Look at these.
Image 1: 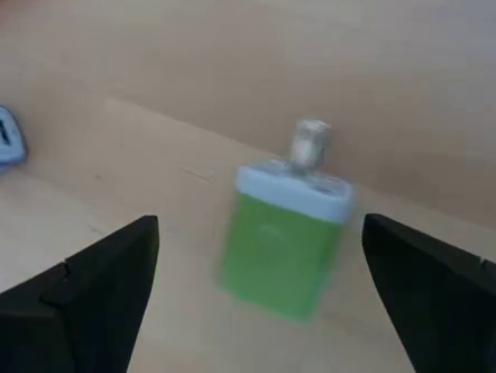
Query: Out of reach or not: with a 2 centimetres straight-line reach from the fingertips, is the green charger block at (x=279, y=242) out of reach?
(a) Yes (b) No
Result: (b) No
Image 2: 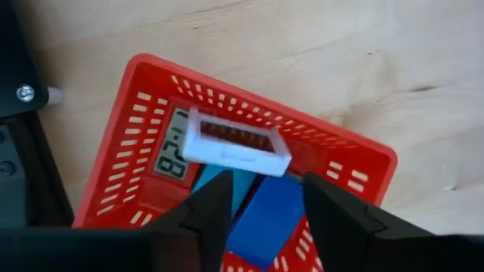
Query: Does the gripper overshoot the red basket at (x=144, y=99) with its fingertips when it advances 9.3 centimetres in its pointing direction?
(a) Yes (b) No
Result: (a) Yes
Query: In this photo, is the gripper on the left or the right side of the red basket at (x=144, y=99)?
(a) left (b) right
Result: (b) right
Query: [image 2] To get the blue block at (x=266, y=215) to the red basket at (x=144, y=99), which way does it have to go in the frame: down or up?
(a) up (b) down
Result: (a) up
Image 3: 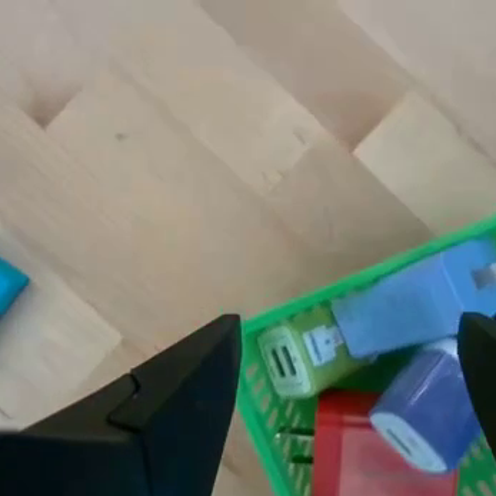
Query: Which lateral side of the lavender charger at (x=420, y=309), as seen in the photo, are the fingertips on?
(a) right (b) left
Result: (b) left
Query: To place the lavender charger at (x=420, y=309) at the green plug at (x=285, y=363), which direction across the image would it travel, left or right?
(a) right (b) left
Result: (b) left
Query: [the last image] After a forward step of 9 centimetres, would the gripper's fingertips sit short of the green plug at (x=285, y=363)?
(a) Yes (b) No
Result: (b) No
